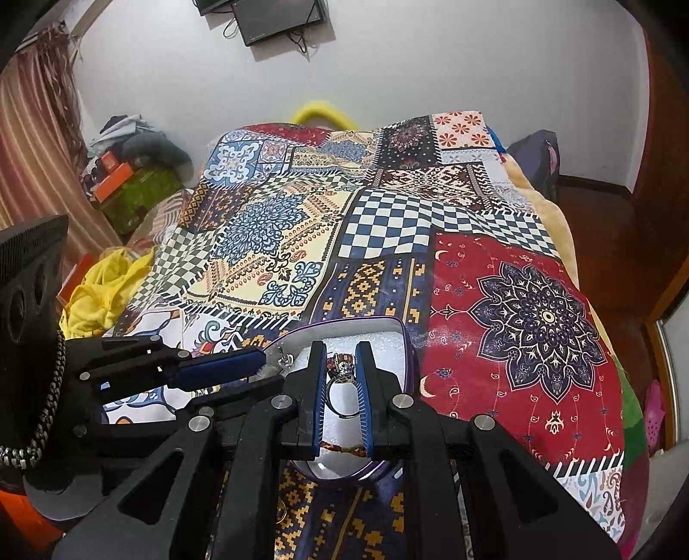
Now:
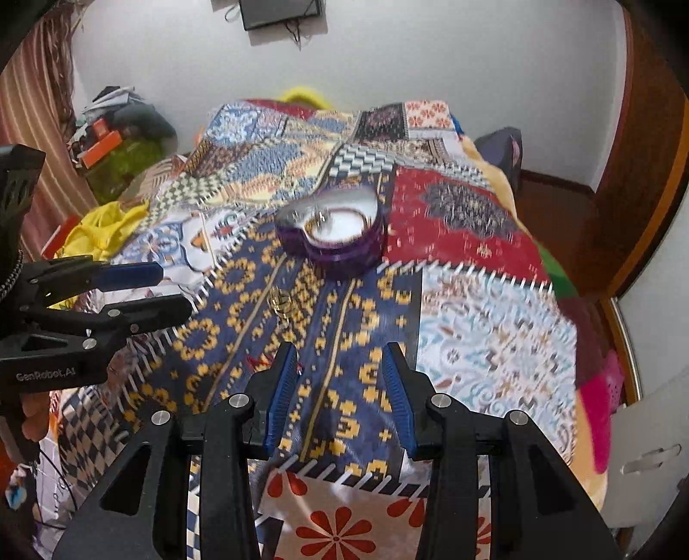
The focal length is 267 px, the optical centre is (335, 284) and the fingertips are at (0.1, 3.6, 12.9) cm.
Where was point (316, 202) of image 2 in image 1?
[315, 332]
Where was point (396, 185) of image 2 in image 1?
[436, 282]
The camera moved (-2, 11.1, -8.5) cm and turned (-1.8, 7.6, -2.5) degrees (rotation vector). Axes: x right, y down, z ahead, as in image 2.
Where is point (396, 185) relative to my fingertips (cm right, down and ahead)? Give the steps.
Same point in image 1: (436, 282)
Lens distortion: too large to triangulate
Depth ≈ 29.0 cm
Right of the camera ≈ 7.1 cm
Down from the camera ≈ -11.6 cm
From the fingertips = (right, down, depth) - fingertips = (7.1, -11.6, 29.0) - (0.1, 3.6, 12.9) = (7.0, -15.2, 16.1) cm
Would the fingertips close on that exact spot? no
